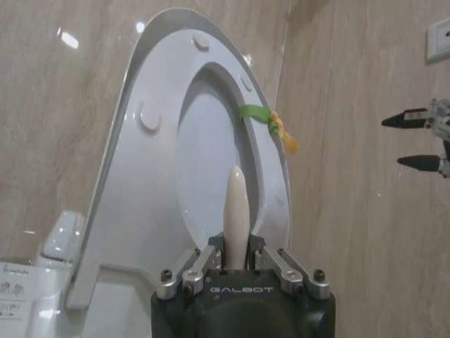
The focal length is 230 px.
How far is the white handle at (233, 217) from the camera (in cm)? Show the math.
Real size ≈ 2.1 cm
Opposite edges: (223, 217), (249, 217)
Size in pixels = 249 − 223 = 26 px
Depth = focal length × real size / size in pixels = 230 × 2.1 / 26 = 18.6 cm
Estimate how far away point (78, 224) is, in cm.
44.8
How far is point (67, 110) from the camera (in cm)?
48.7
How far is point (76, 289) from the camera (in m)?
0.287
